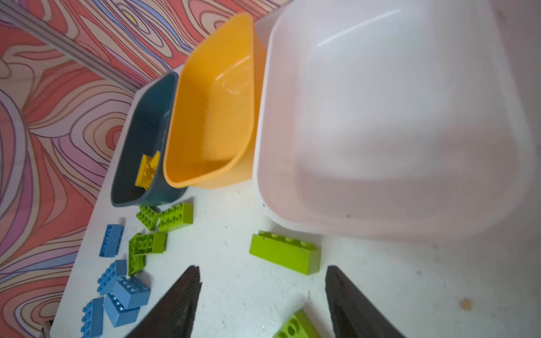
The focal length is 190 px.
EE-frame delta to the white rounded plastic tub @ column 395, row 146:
12.9 centimetres right, 2.6 centimetres up, 10.3 centimetres forward.
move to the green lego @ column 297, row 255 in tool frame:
3.5 centimetres right, 5.2 centimetres down, 5.5 centimetres forward.
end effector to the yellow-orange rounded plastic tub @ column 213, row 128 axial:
27.8 centimetres.
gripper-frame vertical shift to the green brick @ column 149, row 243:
16.5 centimetres down.
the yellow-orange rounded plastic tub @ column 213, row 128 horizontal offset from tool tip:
8.0 centimetres left.
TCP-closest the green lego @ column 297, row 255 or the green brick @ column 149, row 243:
The green lego.
